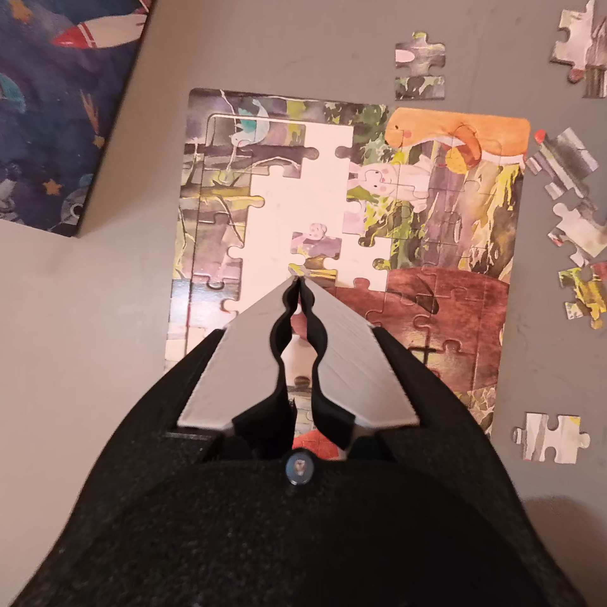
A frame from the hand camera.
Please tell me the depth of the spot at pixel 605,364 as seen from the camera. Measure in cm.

16.3 cm from the camera.

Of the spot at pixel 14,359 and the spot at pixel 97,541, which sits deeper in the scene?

Probably the spot at pixel 14,359.

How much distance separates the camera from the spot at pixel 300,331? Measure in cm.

About 16.5 cm.

